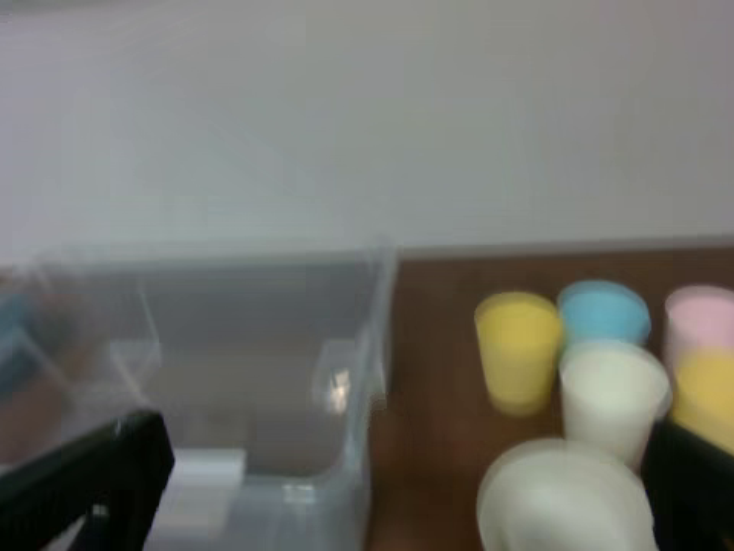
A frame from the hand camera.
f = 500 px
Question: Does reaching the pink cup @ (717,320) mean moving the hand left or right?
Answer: I'm going with right.

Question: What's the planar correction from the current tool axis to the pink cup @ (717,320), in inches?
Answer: To center the pink cup @ (717,320) on the tool axis, the gripper moves 10.7 inches to the right and 5.6 inches down.

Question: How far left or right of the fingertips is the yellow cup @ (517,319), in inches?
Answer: Around 4.2 inches to the right.

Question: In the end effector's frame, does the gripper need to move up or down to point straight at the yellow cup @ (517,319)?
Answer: Shift down.

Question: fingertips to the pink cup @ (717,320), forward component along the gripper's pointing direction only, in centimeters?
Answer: Estimated 30.0 centimeters.

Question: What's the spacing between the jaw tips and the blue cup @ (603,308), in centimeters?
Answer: Close to 41.1 centimeters.

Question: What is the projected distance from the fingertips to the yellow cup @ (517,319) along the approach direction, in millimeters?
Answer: 333 millimeters or so.

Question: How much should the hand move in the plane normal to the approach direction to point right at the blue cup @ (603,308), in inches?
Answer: It's 7.4 inches to the right and 5.9 inches down.

